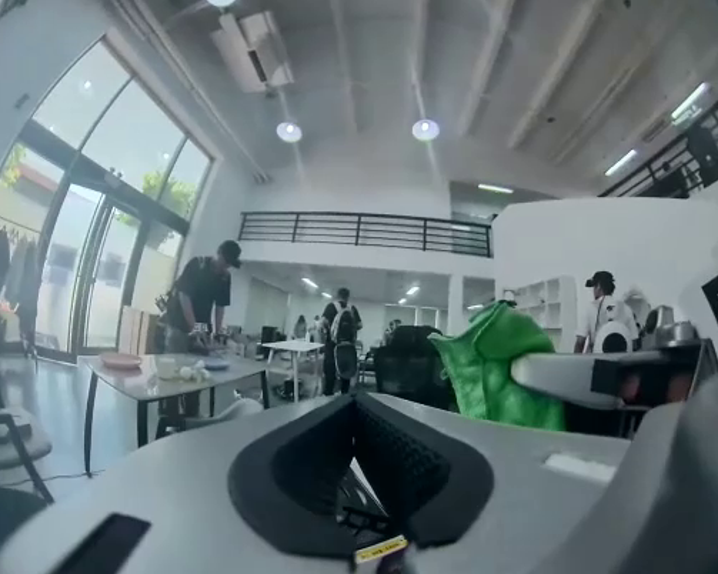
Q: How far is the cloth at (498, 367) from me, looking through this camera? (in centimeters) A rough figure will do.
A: 14 cm
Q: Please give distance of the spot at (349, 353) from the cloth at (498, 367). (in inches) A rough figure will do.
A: 111 in
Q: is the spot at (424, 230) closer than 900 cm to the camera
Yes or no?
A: yes
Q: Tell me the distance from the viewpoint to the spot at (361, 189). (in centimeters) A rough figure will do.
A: 485 cm
